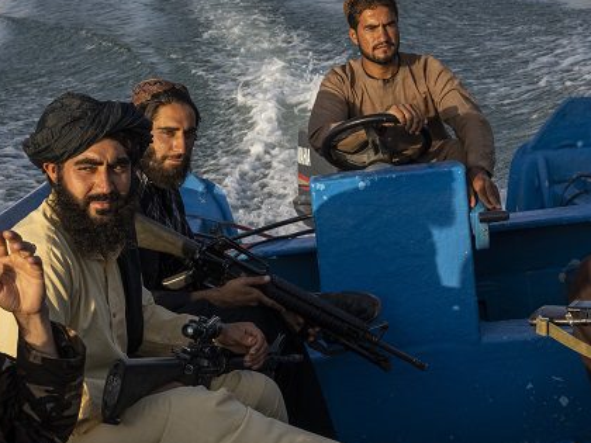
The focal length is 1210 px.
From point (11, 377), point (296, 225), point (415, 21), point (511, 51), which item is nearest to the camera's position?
point (11, 377)

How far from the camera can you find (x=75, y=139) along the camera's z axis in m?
2.93

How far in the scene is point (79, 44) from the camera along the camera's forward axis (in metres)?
14.4

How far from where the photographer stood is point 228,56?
39.9 feet

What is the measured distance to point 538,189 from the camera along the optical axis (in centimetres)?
594

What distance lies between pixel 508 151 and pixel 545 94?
4.29 feet

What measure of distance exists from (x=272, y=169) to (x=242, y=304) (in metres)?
4.70

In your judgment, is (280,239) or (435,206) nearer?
(435,206)

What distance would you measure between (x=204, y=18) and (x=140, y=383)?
1241 centimetres

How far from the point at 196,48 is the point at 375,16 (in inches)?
316

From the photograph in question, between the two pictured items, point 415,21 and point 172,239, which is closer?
point 172,239

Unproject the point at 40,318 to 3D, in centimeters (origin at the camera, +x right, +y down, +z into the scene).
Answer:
(-48, 18, 229)

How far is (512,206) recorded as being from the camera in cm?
615

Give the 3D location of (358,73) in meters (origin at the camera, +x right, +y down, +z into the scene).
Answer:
(0.26, -0.62, 5.13)

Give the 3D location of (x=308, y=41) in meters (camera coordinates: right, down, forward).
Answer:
(0.13, -1.81, 12.19)

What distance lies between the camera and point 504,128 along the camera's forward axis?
29.4ft

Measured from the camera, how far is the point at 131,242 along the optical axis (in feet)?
10.0

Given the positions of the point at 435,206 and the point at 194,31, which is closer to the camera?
the point at 435,206

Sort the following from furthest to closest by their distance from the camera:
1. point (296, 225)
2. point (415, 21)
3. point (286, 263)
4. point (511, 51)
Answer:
1. point (415, 21)
2. point (511, 51)
3. point (296, 225)
4. point (286, 263)

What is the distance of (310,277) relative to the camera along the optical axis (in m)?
4.70

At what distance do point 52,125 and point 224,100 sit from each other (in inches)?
294

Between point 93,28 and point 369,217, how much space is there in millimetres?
12277

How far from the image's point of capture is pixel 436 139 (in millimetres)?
5078
